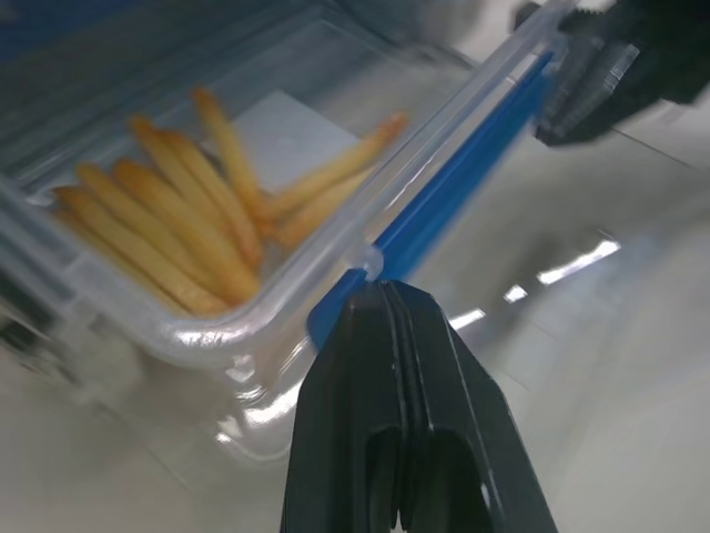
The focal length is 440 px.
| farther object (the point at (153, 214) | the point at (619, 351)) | The point at (619, 351). |
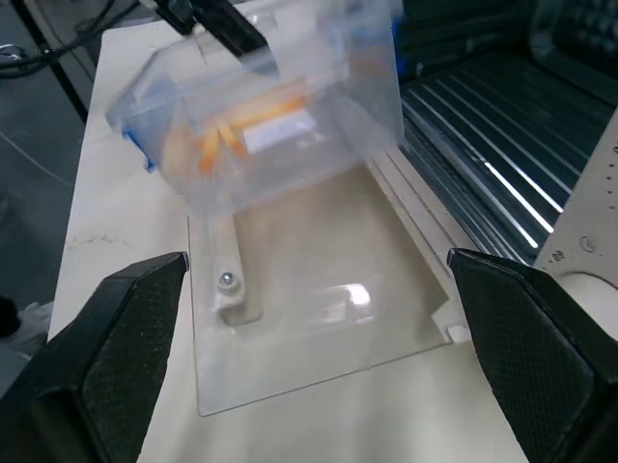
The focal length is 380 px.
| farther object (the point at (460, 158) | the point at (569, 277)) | The point at (460, 158). |
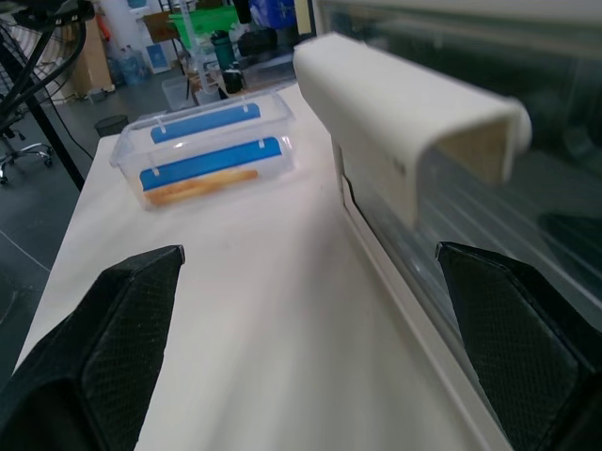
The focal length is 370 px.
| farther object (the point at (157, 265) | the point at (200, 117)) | The point at (200, 117). |
